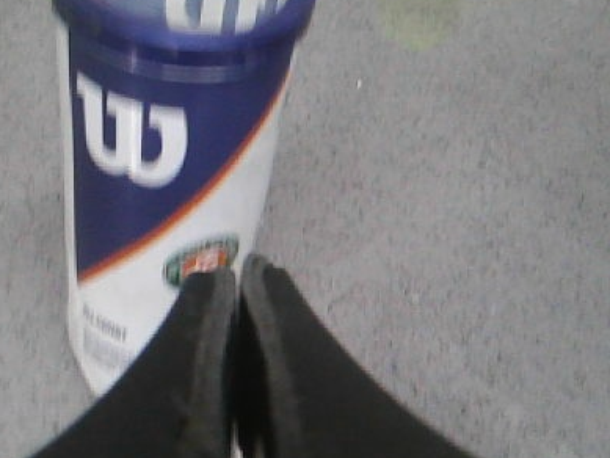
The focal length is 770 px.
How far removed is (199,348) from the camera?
93mm

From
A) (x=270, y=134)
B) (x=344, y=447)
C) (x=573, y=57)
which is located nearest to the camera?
(x=344, y=447)

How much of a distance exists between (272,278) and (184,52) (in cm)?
8.6

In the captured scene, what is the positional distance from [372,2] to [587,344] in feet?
0.965

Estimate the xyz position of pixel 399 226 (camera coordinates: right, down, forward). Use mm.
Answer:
(52, -2, 441)

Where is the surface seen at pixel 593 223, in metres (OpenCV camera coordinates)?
(0.167, -0.005, 0.471)

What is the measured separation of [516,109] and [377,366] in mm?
231

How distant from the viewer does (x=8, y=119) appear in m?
0.435

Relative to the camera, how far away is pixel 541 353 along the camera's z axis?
0.407 m

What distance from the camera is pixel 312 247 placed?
42.0 cm

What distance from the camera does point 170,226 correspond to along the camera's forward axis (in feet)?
0.762

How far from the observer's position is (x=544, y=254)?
44.9cm

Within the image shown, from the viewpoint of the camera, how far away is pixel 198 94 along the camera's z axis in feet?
0.632

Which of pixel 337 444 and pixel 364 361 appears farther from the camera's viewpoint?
pixel 364 361

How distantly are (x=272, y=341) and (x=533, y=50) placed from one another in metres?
0.528

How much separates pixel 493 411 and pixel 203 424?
0.324m

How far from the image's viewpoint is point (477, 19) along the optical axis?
58.6 centimetres

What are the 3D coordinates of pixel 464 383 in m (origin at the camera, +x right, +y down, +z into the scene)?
(0.075, 0.072, 0.387)

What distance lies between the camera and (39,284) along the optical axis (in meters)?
0.374

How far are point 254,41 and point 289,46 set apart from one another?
0.014 metres

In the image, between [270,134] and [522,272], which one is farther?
[522,272]

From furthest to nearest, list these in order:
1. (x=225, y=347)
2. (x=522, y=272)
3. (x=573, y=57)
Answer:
(x=573, y=57) > (x=522, y=272) > (x=225, y=347)

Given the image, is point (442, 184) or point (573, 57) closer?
point (442, 184)
